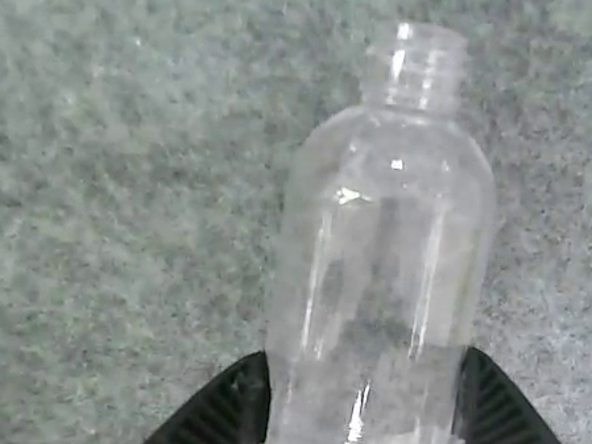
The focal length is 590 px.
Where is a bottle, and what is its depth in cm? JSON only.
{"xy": [389, 210], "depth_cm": 12.9}
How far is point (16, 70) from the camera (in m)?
0.120
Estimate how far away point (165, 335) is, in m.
0.137
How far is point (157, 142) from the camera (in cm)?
12.8
